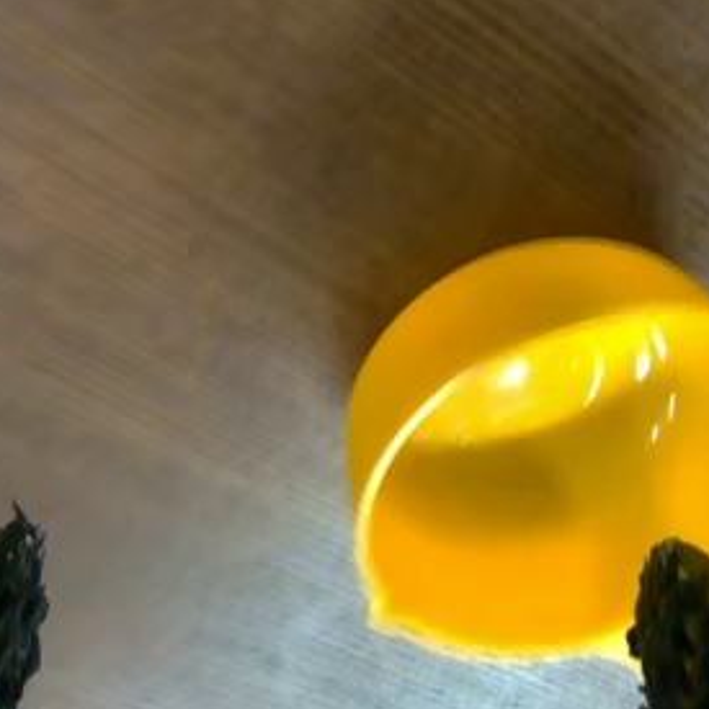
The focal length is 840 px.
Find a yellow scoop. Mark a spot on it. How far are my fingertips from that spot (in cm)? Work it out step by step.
Where the fingertips would meet: pixel (346, 581), depth: about 9.5 cm
Yellow scoop: pixel (578, 411), depth: about 14.1 cm
Forward = object depth - fingertip depth = 14.1 - 9.5 = 4.6 cm
Right of the fingertips: about 3.9 cm
Down from the fingertips: about -1.2 cm
Straight-line distance = sqrt(forward^2 + right^2 + down^2) = sqrt(4.6^2 + 3.9^2 + (-1.2)^2) = 6.1 cm
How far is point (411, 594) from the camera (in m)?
0.13
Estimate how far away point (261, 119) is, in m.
0.12
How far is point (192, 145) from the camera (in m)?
0.12
